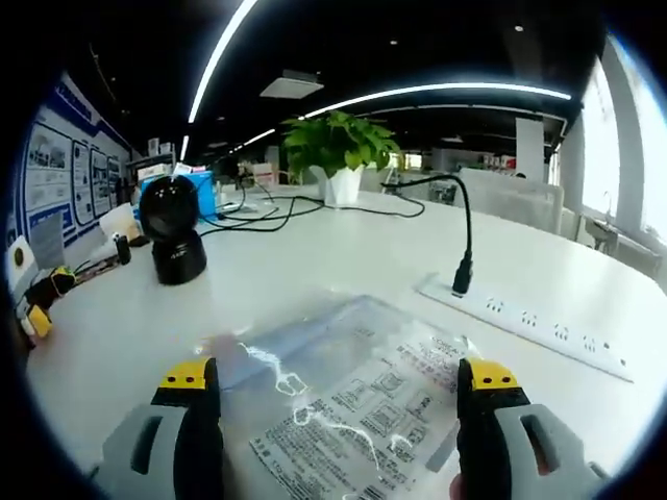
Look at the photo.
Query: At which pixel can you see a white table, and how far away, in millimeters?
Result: x=343, y=266, 278 millimeters
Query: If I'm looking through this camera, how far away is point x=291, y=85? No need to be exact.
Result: about 2923 millimeters
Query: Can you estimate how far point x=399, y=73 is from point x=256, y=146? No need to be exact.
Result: about 4088 millimeters
